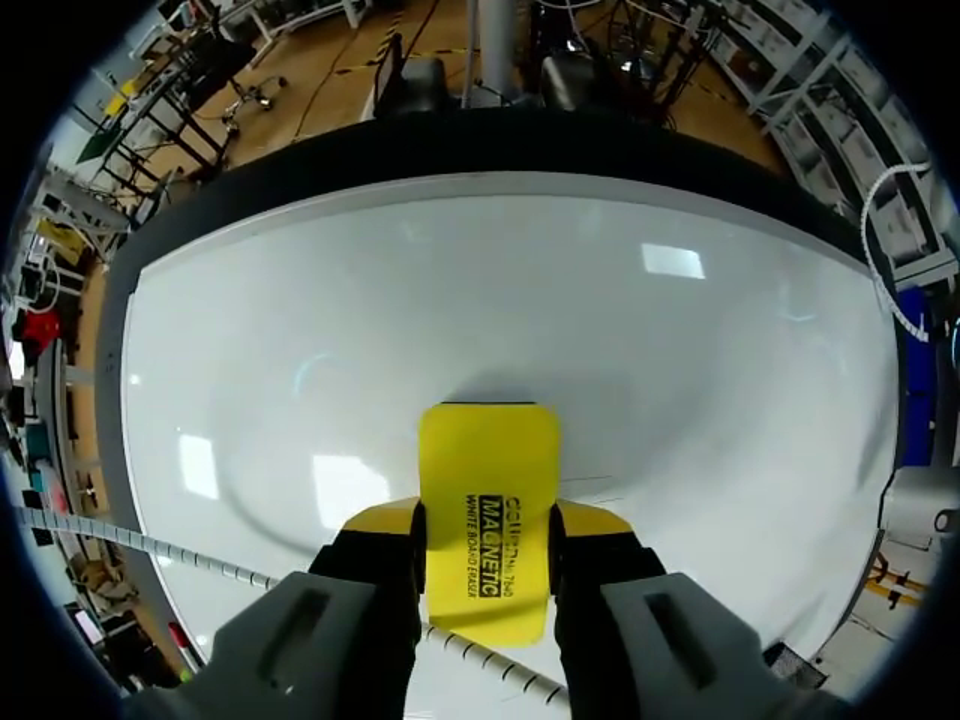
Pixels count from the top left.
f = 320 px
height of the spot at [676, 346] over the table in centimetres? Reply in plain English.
Measured up from the table, the spot at [676, 346] is at 0.0 cm.
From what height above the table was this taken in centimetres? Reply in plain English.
The lens's height over the table is 13.5 cm.
